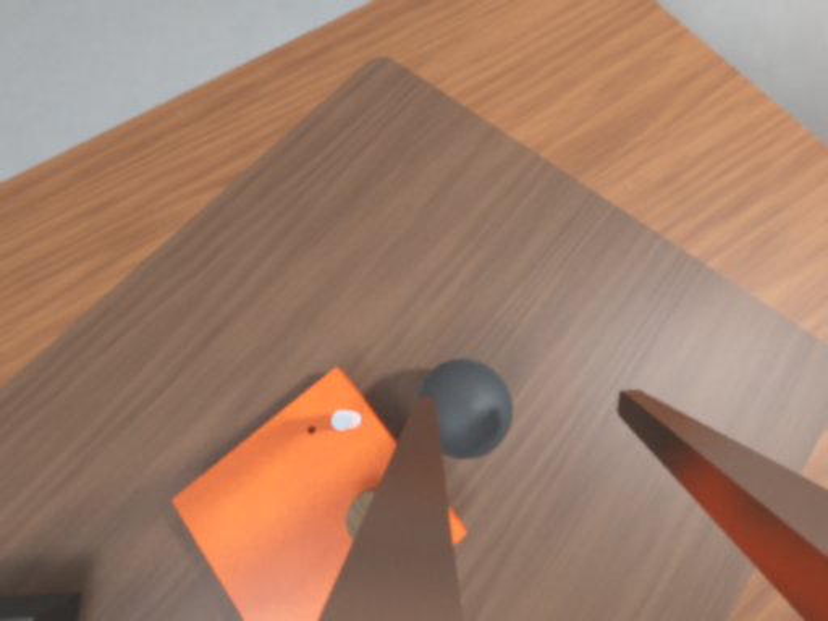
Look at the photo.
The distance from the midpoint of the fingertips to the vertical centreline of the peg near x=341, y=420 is 3.0 inches.
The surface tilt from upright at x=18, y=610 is 0°.
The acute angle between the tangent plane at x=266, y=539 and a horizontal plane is 0°.
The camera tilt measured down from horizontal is 74°.
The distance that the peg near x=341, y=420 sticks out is 1.4 inches.
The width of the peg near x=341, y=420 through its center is 0.3 inches.
